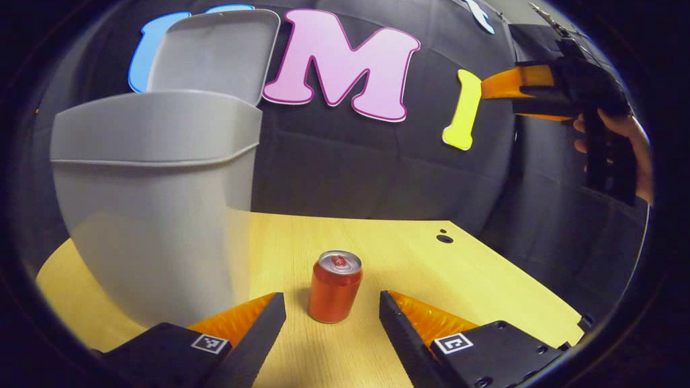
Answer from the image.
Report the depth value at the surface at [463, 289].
around 37.9 cm

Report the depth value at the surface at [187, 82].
around 20.5 cm

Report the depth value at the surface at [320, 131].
around 48.9 cm

